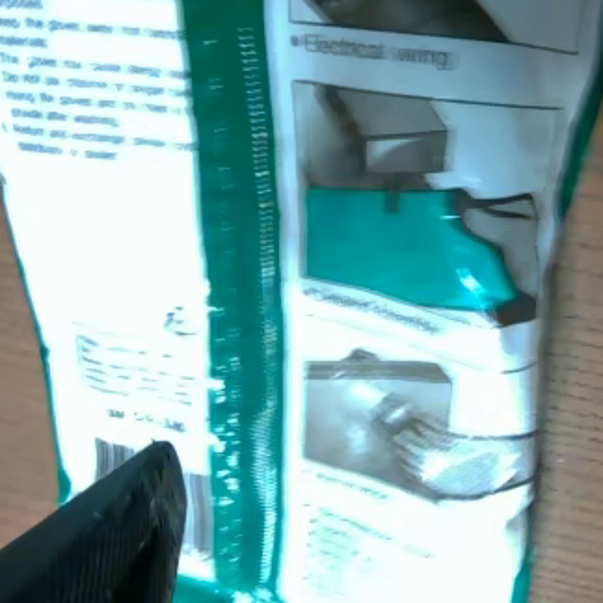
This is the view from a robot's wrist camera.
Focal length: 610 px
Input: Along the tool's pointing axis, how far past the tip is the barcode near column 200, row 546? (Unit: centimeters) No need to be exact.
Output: 6 cm
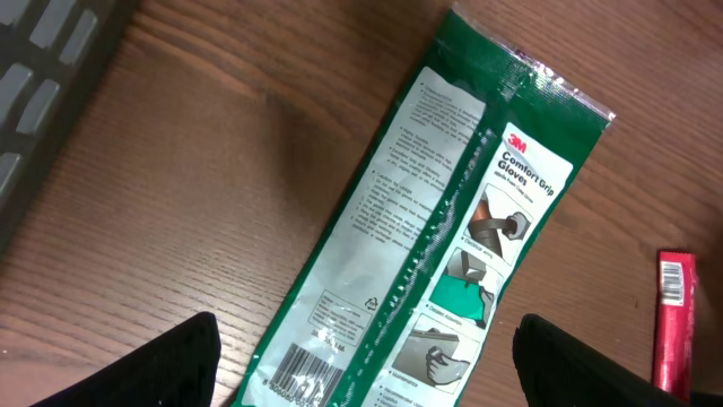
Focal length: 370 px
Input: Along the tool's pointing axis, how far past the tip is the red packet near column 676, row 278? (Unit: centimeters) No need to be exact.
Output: 16 cm
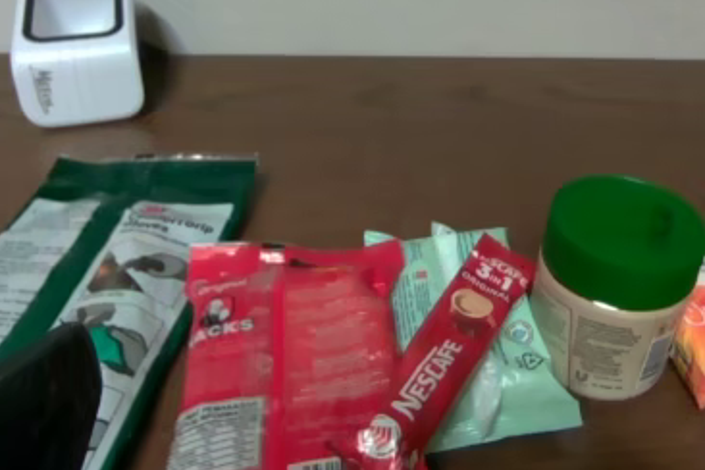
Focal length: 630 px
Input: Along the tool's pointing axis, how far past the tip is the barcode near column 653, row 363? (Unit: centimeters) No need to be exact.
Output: 14 cm
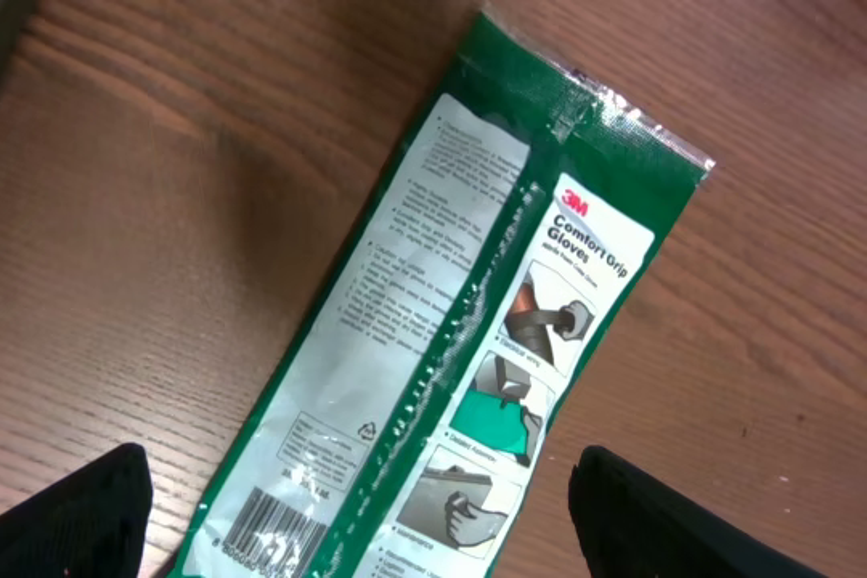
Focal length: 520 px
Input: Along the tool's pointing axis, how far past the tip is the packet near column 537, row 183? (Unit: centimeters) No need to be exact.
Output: 17 cm
